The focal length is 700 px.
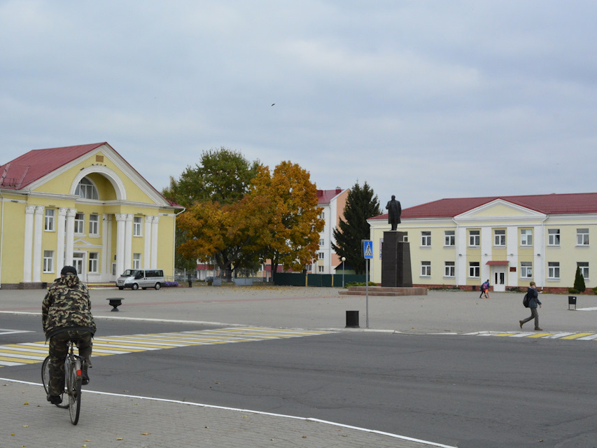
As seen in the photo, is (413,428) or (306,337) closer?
(413,428)

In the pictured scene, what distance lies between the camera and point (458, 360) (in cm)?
1456

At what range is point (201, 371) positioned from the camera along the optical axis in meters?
12.7

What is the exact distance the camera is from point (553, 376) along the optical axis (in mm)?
12337

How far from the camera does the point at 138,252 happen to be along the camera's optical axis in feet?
217

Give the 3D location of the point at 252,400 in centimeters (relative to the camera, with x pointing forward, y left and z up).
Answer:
(983, 65, -249)

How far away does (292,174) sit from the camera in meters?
77.6

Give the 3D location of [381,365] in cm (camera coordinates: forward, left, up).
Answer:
(1374, -163, -277)

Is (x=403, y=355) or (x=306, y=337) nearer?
(x=403, y=355)

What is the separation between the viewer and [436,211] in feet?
254

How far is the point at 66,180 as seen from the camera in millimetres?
59387

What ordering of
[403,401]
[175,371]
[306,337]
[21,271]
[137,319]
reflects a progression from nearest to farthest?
[403,401]
[175,371]
[306,337]
[137,319]
[21,271]

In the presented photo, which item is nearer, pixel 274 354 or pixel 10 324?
pixel 274 354

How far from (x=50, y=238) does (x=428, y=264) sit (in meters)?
39.7

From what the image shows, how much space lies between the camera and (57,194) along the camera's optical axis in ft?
191

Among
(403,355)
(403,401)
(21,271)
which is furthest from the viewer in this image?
(21,271)

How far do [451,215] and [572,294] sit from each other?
15.6 meters

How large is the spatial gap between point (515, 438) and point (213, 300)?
34544mm

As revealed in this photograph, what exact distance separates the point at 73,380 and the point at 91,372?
15.1ft

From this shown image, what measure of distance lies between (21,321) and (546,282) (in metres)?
56.4

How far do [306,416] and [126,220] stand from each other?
191ft

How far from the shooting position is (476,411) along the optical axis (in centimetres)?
918

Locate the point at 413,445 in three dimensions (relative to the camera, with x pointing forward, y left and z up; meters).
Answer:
(7.18, -1.17, -2.26)
